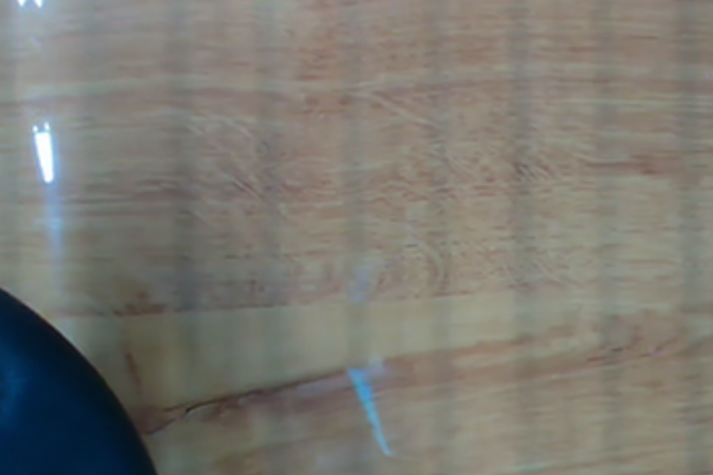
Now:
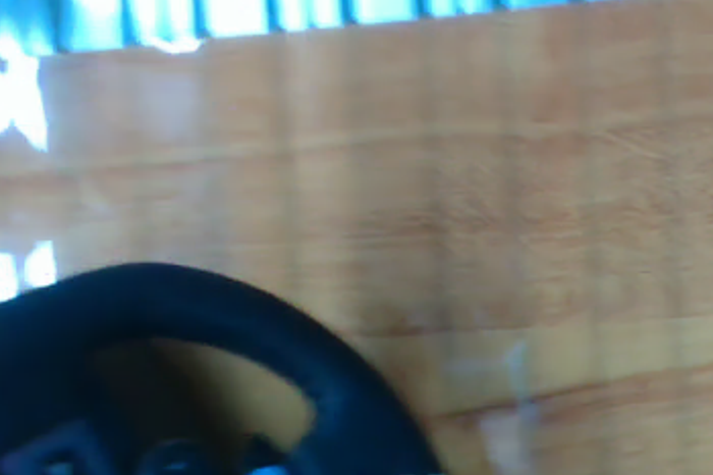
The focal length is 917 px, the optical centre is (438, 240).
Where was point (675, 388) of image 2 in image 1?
[439, 371]
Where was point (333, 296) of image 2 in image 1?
[56, 269]
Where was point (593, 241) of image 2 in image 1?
[356, 212]
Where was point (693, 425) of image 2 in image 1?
[457, 411]
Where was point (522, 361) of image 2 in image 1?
[276, 343]
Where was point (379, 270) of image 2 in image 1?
[116, 238]
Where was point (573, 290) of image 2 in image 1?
[333, 265]
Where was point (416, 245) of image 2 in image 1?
[159, 212]
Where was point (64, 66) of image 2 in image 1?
out of view
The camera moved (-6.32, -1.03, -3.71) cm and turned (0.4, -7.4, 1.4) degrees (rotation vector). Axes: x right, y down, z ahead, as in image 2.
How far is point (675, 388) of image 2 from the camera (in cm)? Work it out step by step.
In image 1: (439, 371)
Lens distortion: small
Without the rotation = (439, 371) rotated by (-0.4, 7.4, -1.4) degrees = (561, 377)
Disparity in x = 561 - 675 = -114 px
Pixels from centre = 561 - 438 = 123 px
Depth = (focal length * move right - pixels from centre * move ahead) / disparity = (917 * (-6.32) - 123 * (-3.71)) / (-114) = (-5795.44 - (-456.33)) / (-114) = -5339.11 / (-114) = 46.8 cm
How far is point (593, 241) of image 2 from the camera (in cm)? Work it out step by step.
In image 1: (356, 212)
Lens distortion: small
Without the rotation = (356, 212) rotated by (-0.4, 7.4, -1.4) degrees = (474, 219)
Disparity in x = 474 - 593 = -119 px
Pixels from centre = 474 - 438 = 36 px
Depth = (focal length * move right - pixels from centre * move ahead) / disparity = (917 * (-6.32) - 36 * (-3.71)) / (-119) = (-5795.44 - (-133.56)) / (-119) = -5661.88 / (-119) = 47.6 cm
